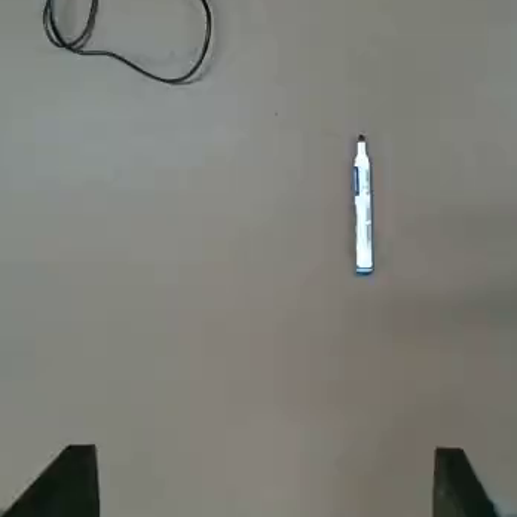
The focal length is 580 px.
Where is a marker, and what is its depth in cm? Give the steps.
Pixel: (361, 164)
Edge pixels: (360, 135), (365, 274)
Apparent span = √((365 − 360)² + (274 − 135)²) = 139 px
True span ≈ 13.5 cm
Depth = focal length × true span ÷ apparent span = 580 × 13.5 ÷ 139 = 56.3 cm
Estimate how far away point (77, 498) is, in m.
0.13
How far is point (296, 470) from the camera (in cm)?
62.1
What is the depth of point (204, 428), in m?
0.62
